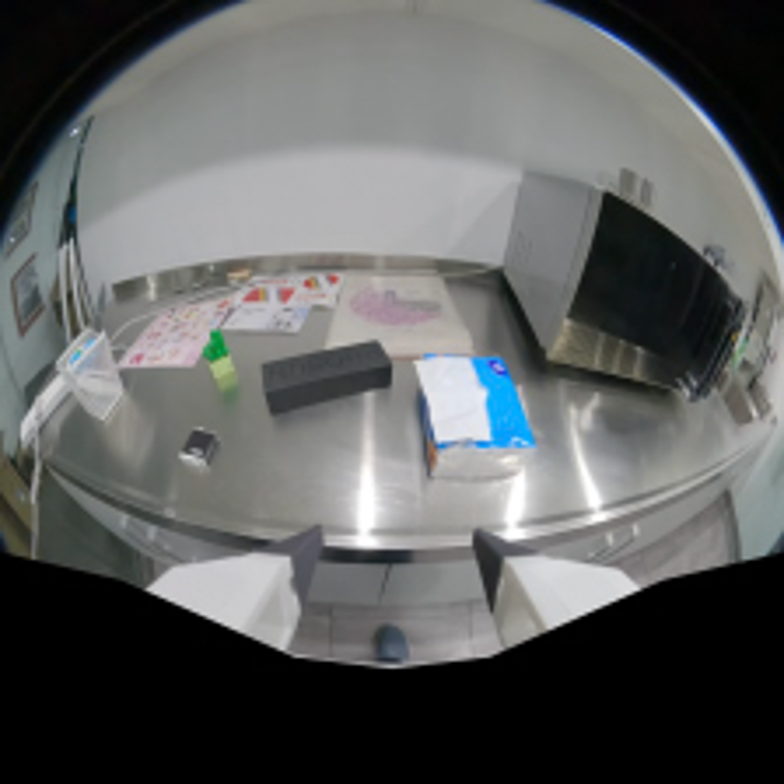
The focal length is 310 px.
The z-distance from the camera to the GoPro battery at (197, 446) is 28.7 cm.
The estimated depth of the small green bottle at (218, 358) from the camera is 37.3 cm.
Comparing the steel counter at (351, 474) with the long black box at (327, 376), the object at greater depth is the long black box.
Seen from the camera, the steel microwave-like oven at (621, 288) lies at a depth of 41.5 cm.
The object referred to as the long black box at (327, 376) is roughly 15.5 cm long.
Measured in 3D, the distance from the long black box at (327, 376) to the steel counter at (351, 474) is 11.8 cm.
